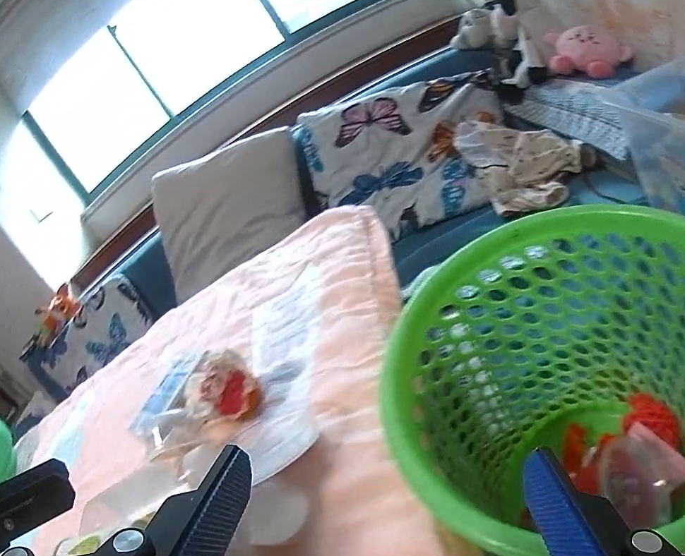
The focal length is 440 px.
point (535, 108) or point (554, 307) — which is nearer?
point (554, 307)

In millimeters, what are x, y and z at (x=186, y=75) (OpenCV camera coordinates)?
(-795, -1038, 1933)

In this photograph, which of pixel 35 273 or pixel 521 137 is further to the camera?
pixel 35 273

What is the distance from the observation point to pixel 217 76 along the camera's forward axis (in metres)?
1.957

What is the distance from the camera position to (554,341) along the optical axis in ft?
1.221

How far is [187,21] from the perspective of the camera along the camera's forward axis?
1.804m

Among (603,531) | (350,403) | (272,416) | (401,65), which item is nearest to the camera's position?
(603,531)

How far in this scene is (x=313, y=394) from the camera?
13.04 inches

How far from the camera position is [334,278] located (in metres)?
0.461

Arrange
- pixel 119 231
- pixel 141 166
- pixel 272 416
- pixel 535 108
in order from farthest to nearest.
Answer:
pixel 141 166 → pixel 119 231 → pixel 535 108 → pixel 272 416

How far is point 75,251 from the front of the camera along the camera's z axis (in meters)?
1.866

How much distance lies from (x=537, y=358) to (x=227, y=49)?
2.097 metres

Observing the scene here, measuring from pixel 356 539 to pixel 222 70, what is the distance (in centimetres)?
219.4

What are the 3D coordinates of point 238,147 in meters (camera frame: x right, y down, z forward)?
(-0.321, -0.405, 1.270)

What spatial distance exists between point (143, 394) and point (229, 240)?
78.3cm

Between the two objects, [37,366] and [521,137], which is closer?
[521,137]

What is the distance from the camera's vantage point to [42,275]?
1555 mm

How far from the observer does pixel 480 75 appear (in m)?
1.157

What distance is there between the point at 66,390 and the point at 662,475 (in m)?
1.875

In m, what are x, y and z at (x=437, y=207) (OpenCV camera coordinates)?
(0.239, -0.185, 1.089)

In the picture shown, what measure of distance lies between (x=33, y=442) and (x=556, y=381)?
1006mm

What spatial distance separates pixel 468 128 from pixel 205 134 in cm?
132.2

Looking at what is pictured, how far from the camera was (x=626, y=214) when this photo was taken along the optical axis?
0.281 metres
